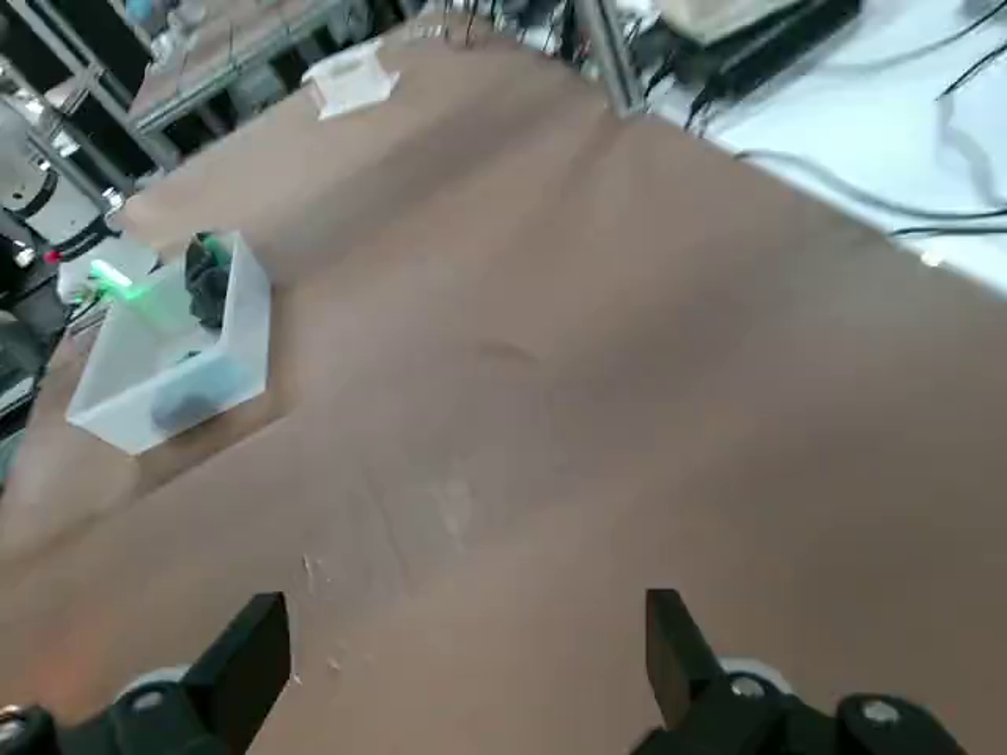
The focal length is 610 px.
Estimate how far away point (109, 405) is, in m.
0.788
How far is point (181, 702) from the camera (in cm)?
9.5
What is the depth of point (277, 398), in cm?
81.8
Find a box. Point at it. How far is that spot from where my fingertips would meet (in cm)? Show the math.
Where the fingertips would meet: pixel (472, 593), depth ≈ 15.6 cm
Box: pixel (159, 376), depth ≈ 78.2 cm
Ahead = object depth - fingertip depth = 78.2 - 15.6 = 62.6 cm
Right of the fingertips ≈ -43.8 cm
Down from the fingertips ≈ -5.9 cm
Distance = sqrt(ahead^2 + right^2 + down^2) = sqrt(62.6^2 + (-43.8)^2 + (-5.9)^2) = 76.6 cm
